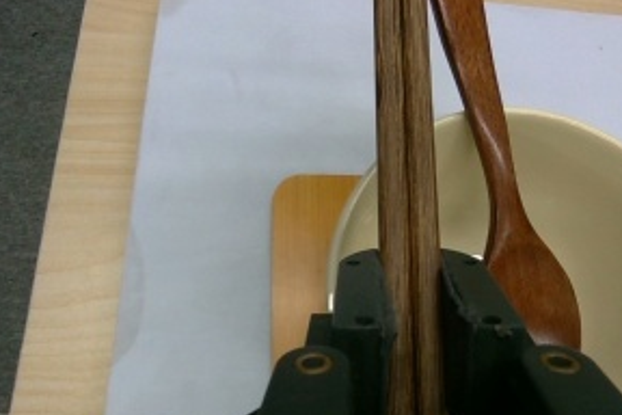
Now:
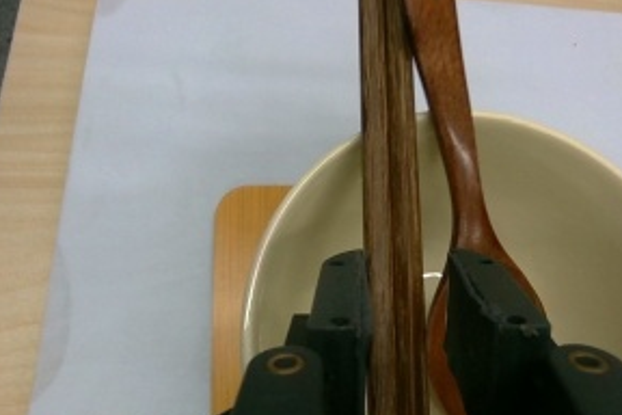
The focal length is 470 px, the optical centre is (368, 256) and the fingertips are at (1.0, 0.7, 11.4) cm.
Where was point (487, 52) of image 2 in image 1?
[519, 55]
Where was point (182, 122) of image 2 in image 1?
[240, 115]
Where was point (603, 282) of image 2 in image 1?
out of view
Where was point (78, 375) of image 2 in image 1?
[153, 342]
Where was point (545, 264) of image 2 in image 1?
[581, 252]
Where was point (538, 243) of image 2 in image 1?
[574, 231]
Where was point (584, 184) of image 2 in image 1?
[616, 176]
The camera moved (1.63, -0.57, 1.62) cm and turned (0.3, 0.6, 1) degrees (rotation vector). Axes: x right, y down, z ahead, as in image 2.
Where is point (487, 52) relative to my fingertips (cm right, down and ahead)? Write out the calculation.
In image 1: (519, 55)
Lens distortion: small
With the camera's turn undone = (519, 55) rotated by (-0.3, -0.6, -1) degrees = (510, 56)
Parallax in x = 510 - 487 = 23 px
Pixels from centre = 510 - 368 = 142 px
Depth = (focal length * move right - pixels from centre * move ahead) / parallax = (470 * 1.63 - 142 * 1.62) / 23 = (766.1 - 230.04) / 23 = 536.06 / 23 = 23.3 cm
Right of the camera = (x - centre x) * depth / focal length = (487 - 368) * 23.3 / 470 = 5.9 cm
Down from the camera = (y - centre y) * depth / focal length = (52 - 256) * 23.3 / 470 = -10.1 cm
From the fingertips = (right, down, depth) - fingertips = (5.9, -10.1, 23.3) - (1.0, 0.7, 11.4) = (4.9, -10.8, 11.9) cm
If I closed now, would that point be between the fingertips? no
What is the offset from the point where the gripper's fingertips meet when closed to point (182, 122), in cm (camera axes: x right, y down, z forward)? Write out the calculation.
In image 1: (240, 115)
Lens distortion: small
With the camera's turn undone = (240, 115) rotated by (-0.3, -0.6, -1) degrees = (232, 120)
Parallax in x = 232 - 182 = 50 px
Pixels from centre = 232 - 368 = -136 px
Depth = (focal length * move right - pixels from centre * move ahead) / parallax = (470 * 1.63 - (-136) * 1.62) / 50 = (766.1 - (-220.32)) / 50 = 986.42 / 50 = 19.7 cm
Right of the camera = (x - centre x) * depth / focal length = (182 - 368) * 19.7 / 470 = -7.8 cm
Down from the camera = (y - centre y) * depth / focal length = (122 - 256) * 19.7 / 470 = -5.6 cm
From the fingertips = (right, down, depth) - fingertips = (-7.8, -5.6, 19.7) - (1.0, 0.7, 11.4) = (-8.8, -6.3, 8.3) cm
If I closed now, would that point be between the fingertips? no
